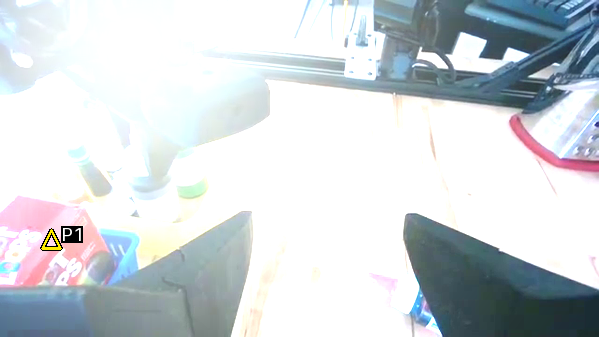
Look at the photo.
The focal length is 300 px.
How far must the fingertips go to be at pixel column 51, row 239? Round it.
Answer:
14 centimeters.
